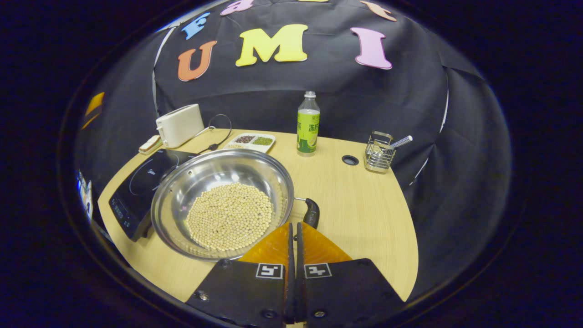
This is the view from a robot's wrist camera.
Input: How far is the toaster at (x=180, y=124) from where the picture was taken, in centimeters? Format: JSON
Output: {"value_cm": 45.0}
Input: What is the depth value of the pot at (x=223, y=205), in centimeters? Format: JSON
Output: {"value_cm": 24.9}
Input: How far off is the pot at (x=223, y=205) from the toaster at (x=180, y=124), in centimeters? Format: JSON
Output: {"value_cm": 48.6}
